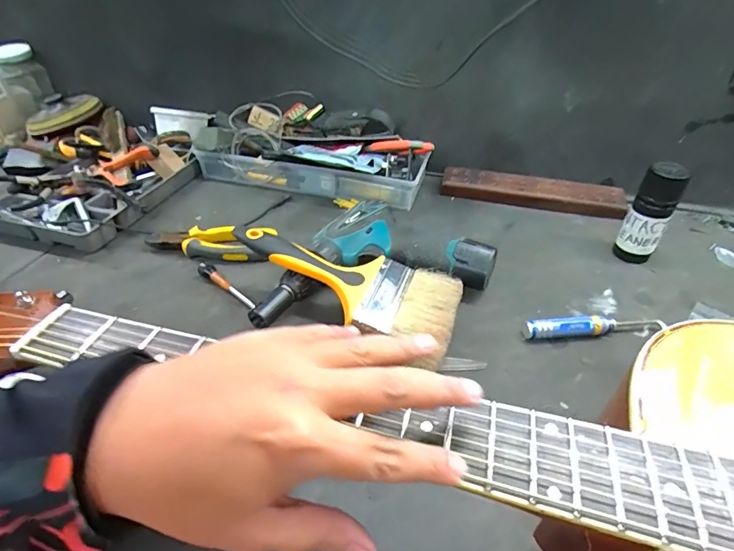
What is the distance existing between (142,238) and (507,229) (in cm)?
46.0

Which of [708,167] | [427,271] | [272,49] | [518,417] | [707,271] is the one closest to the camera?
[518,417]

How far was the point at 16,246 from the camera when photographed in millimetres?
529

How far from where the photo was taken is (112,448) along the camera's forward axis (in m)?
0.163

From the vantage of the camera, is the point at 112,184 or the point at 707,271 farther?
the point at 112,184

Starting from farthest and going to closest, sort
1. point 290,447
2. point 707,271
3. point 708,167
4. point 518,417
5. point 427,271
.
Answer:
point 708,167
point 707,271
point 427,271
point 518,417
point 290,447

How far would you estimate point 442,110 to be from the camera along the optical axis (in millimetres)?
608

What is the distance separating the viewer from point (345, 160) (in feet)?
1.862

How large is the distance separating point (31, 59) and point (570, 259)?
91.3 cm

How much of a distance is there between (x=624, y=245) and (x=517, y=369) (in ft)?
0.761

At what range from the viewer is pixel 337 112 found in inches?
25.48

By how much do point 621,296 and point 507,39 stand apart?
346 millimetres

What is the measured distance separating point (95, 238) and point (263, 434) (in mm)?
456

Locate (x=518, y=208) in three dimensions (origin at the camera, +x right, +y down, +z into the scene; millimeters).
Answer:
(211, -93, 598)

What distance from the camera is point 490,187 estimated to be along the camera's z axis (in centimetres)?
60.8

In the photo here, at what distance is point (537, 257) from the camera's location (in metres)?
0.520

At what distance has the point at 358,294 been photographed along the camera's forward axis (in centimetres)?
40.3

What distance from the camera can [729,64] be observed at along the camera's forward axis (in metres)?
0.489

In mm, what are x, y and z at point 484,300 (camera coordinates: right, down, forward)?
(127, 27, 461)

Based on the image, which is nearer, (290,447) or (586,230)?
(290,447)

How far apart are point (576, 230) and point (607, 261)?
6.9 cm

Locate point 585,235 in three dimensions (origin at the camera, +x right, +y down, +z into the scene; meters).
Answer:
(0.285, -0.052, 0.559)

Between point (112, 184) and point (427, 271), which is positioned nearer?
point (427, 271)
